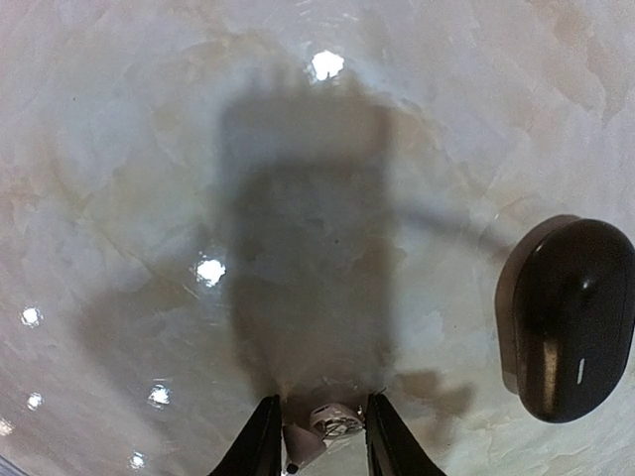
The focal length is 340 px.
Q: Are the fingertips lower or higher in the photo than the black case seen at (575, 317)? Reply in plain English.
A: In the photo, the fingertips appear lower than the black case seen at (575, 317).
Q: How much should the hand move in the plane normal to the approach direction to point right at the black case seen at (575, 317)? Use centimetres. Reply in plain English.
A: Translate 5.7 cm to the right and 4.5 cm up.
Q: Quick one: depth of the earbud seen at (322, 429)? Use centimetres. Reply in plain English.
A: Somewhere near 8.7 cm.
